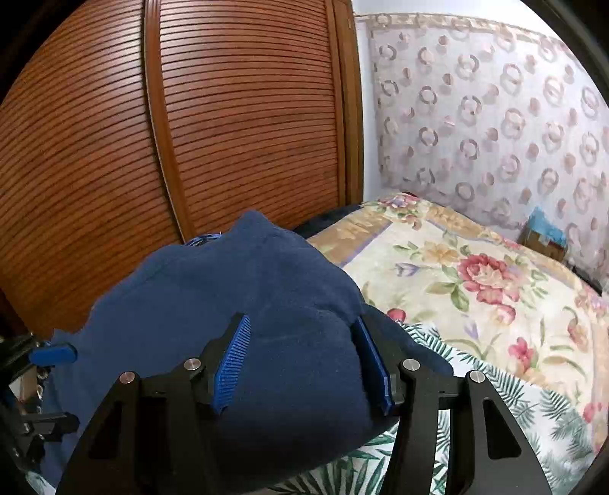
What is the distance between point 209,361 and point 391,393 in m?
0.063

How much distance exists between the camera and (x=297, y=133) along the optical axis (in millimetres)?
784

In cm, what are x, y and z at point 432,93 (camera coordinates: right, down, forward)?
(60.8, -79.9, 79.7)

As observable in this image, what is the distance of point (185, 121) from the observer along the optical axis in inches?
19.71

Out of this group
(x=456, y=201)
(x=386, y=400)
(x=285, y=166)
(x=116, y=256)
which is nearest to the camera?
(x=386, y=400)

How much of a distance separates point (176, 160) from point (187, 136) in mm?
72

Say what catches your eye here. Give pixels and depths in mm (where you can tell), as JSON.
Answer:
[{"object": "slatted wooden wardrobe", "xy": [190, 132], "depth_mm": 526}, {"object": "floral quilt", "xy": [476, 273]}]

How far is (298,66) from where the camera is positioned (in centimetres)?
64.1

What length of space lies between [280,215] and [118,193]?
0.578 meters

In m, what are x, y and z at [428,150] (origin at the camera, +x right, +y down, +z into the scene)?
(0.628, -0.560, 0.990)

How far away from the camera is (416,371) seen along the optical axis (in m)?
0.068

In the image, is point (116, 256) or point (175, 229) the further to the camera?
point (175, 229)

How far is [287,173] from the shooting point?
828mm

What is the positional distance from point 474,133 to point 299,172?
834 millimetres

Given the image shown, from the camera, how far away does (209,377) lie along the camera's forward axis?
68 mm

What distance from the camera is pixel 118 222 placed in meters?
0.489

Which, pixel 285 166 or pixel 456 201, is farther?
pixel 456 201

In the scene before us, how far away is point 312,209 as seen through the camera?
0.993 m
